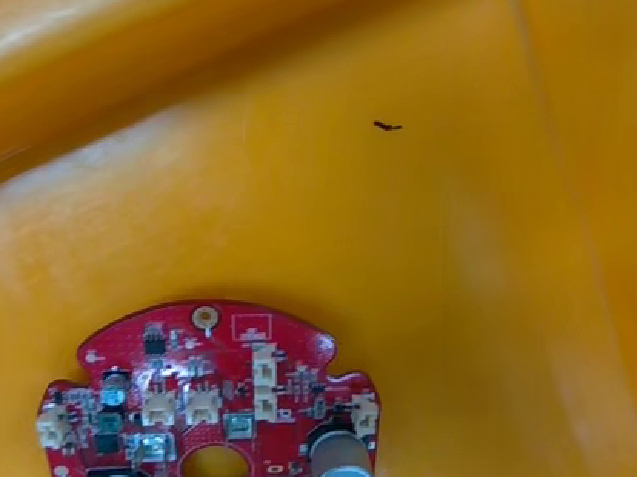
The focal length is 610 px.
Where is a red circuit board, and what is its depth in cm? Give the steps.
Location: (265, 388)
Endpoints: (39, 429), (376, 429)
Span in the image = 376 - 39 = 337 px
Real span: about 8.8 cm
Distance from the camera = focal length * real span / span in the image = 610 * 8.8 / 337 = 15.9 cm
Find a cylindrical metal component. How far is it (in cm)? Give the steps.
Location: (342, 473)
Endpoints: (312, 473), (370, 468)
Span in the image = sqrt((370 - 312)^2 + (473 - 468)^2) = 58 px
Real span: about 1.5 cm
Distance from the camera = focal length * real span / span in the image = 610 * 1.5 / 58 = 15.8 cm
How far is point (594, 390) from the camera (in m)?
0.183
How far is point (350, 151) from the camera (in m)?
0.156
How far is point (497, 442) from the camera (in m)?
0.185
